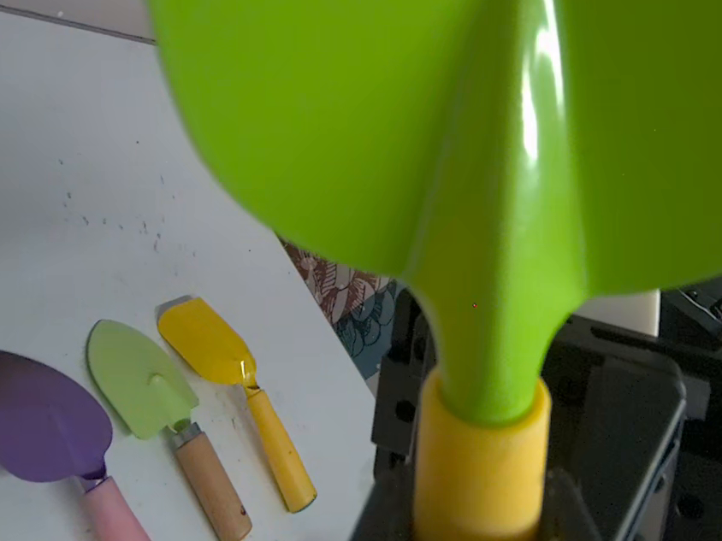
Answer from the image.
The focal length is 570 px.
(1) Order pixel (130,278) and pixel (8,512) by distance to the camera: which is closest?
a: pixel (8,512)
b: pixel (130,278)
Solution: a
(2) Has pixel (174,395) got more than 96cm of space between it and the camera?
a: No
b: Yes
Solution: a
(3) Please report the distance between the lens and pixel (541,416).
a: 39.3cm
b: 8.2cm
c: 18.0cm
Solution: b
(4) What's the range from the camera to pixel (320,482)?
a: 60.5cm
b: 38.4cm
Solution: a
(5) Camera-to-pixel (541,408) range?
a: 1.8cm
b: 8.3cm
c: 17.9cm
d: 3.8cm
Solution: b
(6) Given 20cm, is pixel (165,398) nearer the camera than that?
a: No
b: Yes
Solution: a
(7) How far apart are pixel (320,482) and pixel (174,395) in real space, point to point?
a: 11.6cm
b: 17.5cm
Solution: b
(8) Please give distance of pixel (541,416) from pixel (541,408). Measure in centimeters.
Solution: 0.1cm
